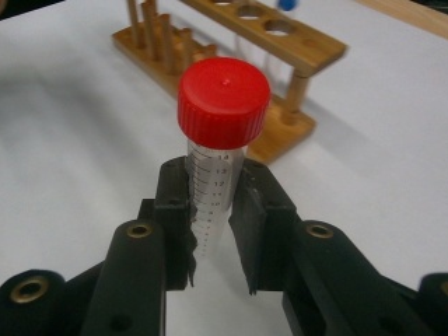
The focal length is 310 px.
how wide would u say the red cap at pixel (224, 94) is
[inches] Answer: About 0.6 inches.
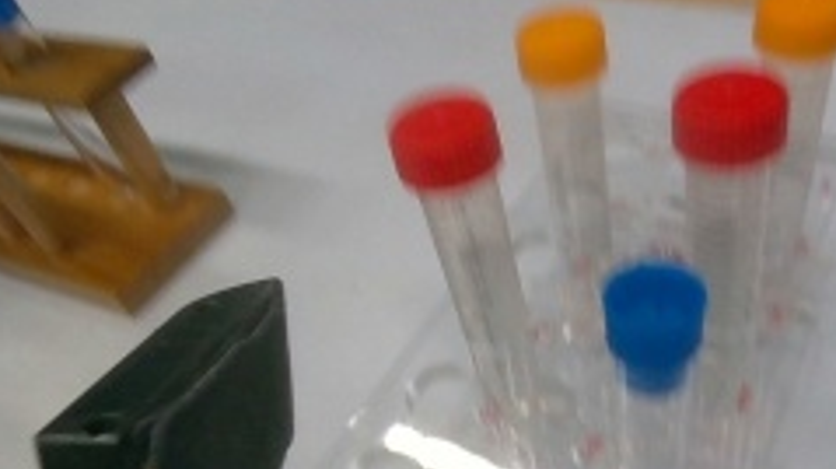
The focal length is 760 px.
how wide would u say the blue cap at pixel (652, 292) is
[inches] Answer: About 0.6 inches.
